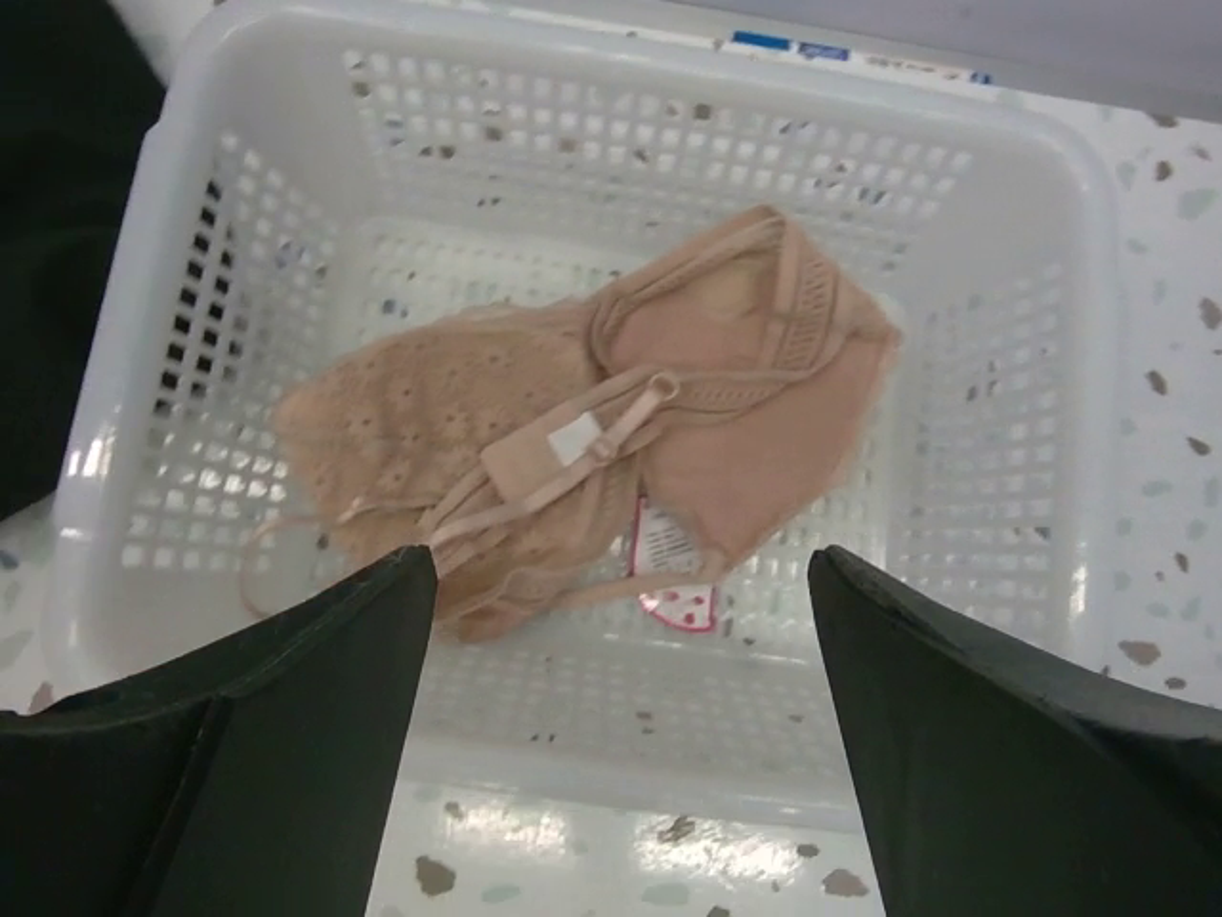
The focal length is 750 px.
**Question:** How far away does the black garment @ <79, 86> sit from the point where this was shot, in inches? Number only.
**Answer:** 13.0

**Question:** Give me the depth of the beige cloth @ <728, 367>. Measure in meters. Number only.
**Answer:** 0.332

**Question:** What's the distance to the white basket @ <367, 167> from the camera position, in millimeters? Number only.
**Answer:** 338

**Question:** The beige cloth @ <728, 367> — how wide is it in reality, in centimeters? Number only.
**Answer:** 13.0

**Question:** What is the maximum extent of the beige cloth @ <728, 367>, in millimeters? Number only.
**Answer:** 246

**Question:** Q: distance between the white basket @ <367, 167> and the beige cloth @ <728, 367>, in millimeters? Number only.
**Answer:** 186

